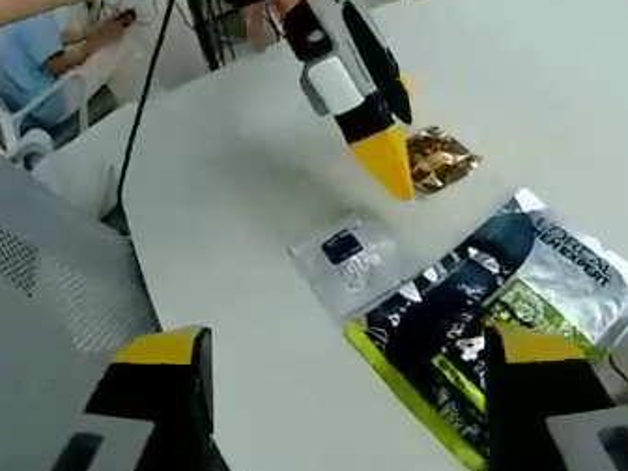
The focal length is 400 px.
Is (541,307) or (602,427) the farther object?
(541,307)

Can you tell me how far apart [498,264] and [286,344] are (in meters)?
0.133

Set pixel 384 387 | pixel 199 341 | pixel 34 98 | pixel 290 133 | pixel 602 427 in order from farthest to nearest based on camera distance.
pixel 34 98 > pixel 290 133 > pixel 384 387 > pixel 199 341 > pixel 602 427

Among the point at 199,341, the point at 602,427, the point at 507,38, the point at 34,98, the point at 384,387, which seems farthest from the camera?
the point at 34,98

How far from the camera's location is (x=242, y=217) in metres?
0.291

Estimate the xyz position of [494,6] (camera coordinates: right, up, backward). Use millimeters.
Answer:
(269, 333, -470)

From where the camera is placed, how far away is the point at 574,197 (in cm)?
24.0

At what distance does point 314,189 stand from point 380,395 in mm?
161

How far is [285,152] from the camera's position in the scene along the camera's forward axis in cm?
33.0

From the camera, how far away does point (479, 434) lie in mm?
166

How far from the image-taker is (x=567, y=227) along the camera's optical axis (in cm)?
22.6

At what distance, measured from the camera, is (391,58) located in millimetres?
269

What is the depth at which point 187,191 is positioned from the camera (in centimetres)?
32.0

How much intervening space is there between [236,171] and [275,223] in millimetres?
74

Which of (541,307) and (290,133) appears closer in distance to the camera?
(541,307)

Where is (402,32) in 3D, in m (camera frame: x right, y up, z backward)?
(0.112, 0.256, -0.445)

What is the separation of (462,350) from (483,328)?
1.8cm

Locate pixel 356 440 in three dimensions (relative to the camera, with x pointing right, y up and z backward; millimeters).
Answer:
(18, -105, -180)

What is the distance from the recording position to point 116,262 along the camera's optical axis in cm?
27.3

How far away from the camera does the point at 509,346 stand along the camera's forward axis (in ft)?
0.316

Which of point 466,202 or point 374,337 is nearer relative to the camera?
point 374,337

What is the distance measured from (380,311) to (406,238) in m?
0.056

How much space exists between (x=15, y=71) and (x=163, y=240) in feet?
4.004
